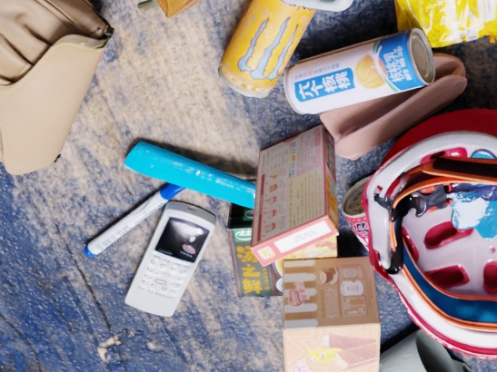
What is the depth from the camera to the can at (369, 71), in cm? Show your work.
Edges: (285, 93), (433, 53)
Physical span across the view ≈ 14.2 cm
Span in the image = √((433 - 285)² + (93 - 53)²) = 153 px
Focal length ≈ 830 px
Depth = focal length · physical span / span in the image = 830 · 14.2 / 153 = 77.0 cm
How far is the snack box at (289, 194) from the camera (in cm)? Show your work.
Edges: (320, 125), (264, 265)
Physical span across the view ≈ 14.4 cm
Span in the image = √((320 - 264)² + (265 - 125)²) = 151 px
Depth = focal length · physical span / span in the image = 830 · 14.4 / 151 = 79.2 cm
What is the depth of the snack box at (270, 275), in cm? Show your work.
Edges: (230, 249), (337, 249)
Physical span across the view ≈ 11.5 cm
Span in the image = 337 - 230 = 107 px
Depth = focal length · physical span / span in the image = 830 · 11.5 / 107 = 89.2 cm
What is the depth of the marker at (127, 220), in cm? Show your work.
Edges: (85, 255), (178, 185)
Physical span across the view ≈ 12.4 cm
Span in the image = √((178 - 85)² + (255 - 185)²) = 116 px
Depth = focal length · physical span / span in the image = 830 · 12.4 / 116 = 88.7 cm
